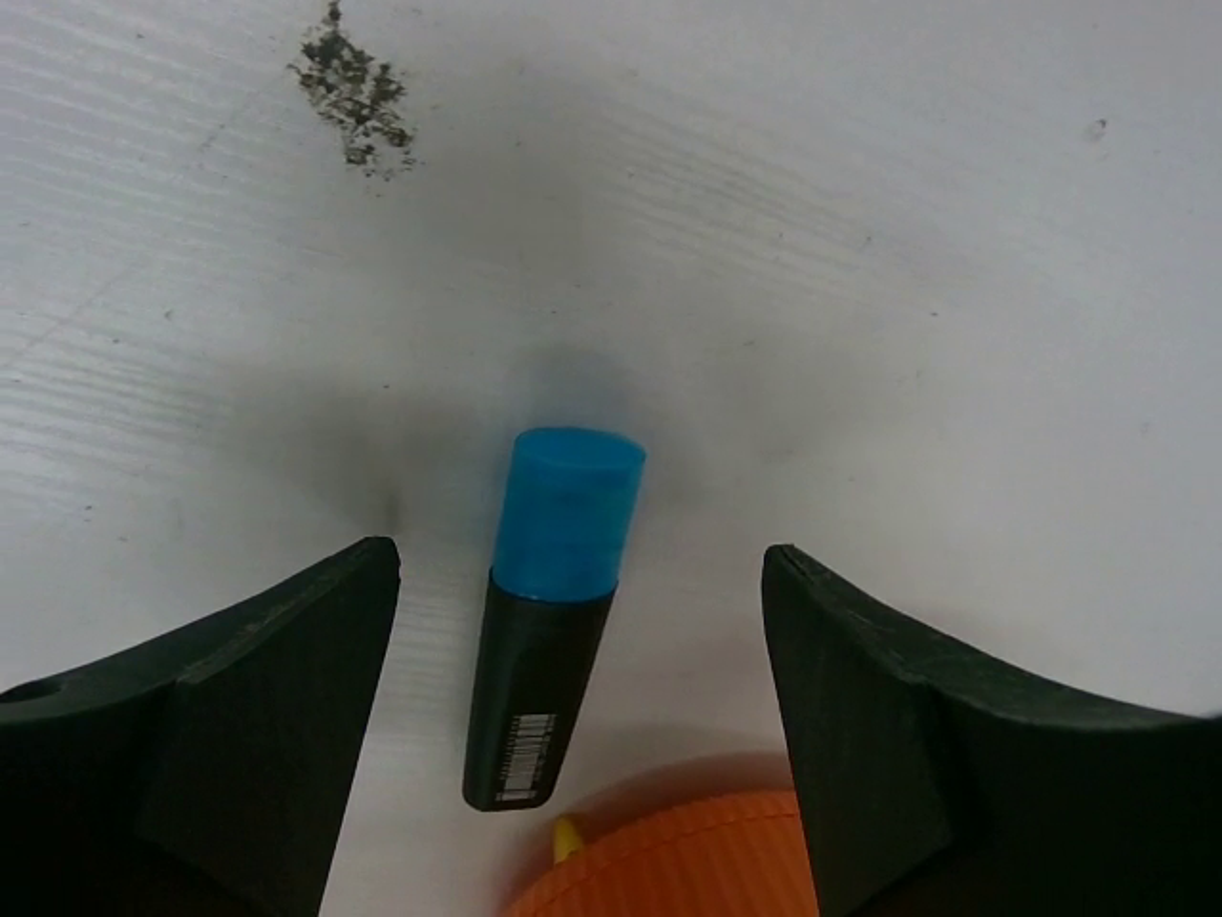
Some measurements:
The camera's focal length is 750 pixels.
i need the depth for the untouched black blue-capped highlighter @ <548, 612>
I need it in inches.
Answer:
The camera is 5.9 in from the untouched black blue-capped highlighter @ <548, 612>.
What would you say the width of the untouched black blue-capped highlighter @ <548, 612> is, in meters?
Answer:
I'd estimate 0.025 m.
